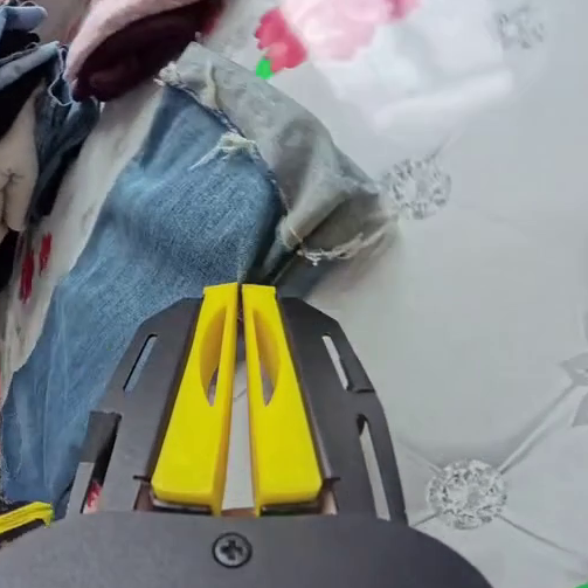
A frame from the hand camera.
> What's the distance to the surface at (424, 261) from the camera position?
7.3 in
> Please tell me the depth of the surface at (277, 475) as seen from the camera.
2.5 in
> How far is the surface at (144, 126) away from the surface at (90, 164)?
7.5 in
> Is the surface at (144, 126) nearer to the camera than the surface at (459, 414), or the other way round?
The surface at (459, 414)
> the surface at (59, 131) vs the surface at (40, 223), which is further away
The surface at (40, 223)
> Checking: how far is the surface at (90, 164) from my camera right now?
19.4 in
